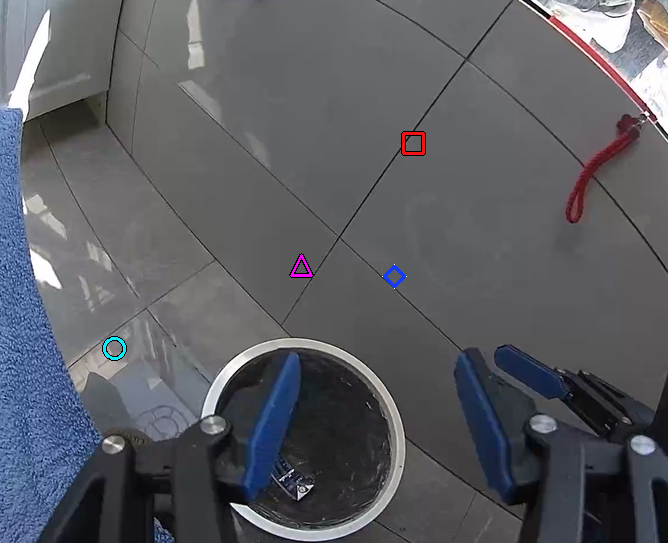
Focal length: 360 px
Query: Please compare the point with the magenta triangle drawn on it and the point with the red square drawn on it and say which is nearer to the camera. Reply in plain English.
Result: The closer one is the point with the red square drawn on it.
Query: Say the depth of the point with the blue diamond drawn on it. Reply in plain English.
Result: Roughly 491 millimetres from the viewpoint.
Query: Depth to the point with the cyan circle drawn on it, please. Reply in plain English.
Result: Its depth is about 567 millimetres.
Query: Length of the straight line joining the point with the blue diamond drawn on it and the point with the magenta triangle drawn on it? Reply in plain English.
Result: Roughly 177 millimetres.
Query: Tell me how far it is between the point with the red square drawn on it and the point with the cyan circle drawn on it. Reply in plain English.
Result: Close to 611 millimetres.
